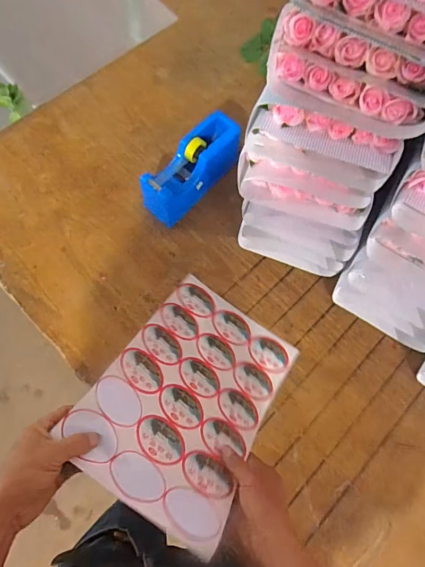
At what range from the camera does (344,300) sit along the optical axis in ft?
2.071

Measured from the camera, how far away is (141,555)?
492 millimetres

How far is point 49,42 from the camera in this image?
849mm

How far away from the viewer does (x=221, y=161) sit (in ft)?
2.173

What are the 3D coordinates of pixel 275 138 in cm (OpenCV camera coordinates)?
(7.9, -18.3, 47.9)

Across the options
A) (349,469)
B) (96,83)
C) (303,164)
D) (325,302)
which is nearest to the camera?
(303,164)

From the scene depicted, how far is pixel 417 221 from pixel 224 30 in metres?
0.625

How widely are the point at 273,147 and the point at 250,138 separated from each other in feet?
0.109

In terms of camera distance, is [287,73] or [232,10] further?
[232,10]

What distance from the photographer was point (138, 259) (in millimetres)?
670

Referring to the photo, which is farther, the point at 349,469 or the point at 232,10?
the point at 232,10

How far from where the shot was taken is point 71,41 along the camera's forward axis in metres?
0.871

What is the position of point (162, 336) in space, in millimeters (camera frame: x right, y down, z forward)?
(-73, 79, 561)

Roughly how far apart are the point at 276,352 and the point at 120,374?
0.863ft

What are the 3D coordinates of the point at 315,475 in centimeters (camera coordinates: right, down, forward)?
(15.6, 29.0, 57.5)

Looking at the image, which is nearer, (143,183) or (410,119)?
(410,119)

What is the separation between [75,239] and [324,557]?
63.0 centimetres

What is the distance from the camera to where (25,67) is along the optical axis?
0.814 m

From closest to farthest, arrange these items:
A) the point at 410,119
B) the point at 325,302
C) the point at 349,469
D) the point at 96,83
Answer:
the point at 410,119, the point at 349,469, the point at 325,302, the point at 96,83

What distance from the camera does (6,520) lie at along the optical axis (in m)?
0.365

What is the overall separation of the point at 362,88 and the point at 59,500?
50.92 inches

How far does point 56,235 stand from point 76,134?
0.208 meters

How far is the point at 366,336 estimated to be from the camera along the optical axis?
63.8cm
